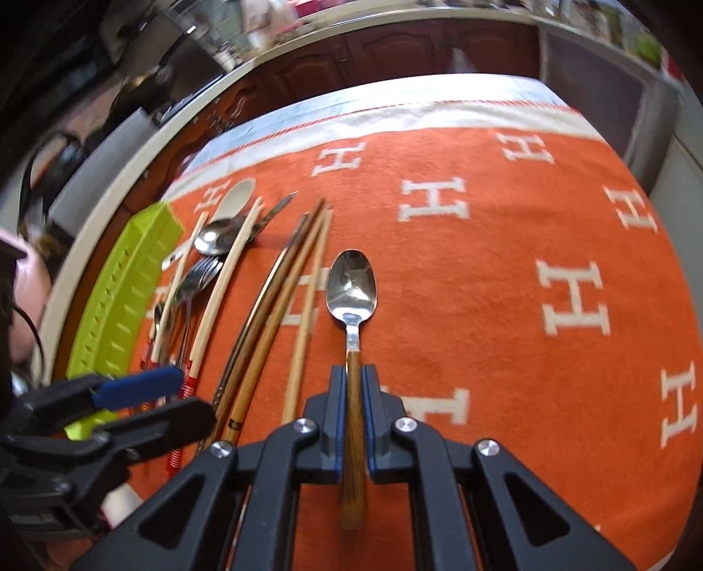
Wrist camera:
- From this vantage point, how far off is the spot at pixel <164, 416>?
- 7.7 cm.
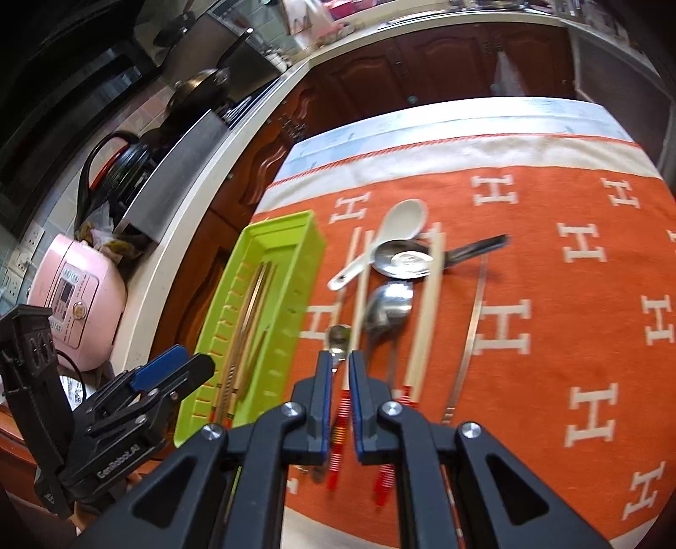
- From this vantage point, how far off is the spot at pixel <307, 302>?
- 26.9 cm.
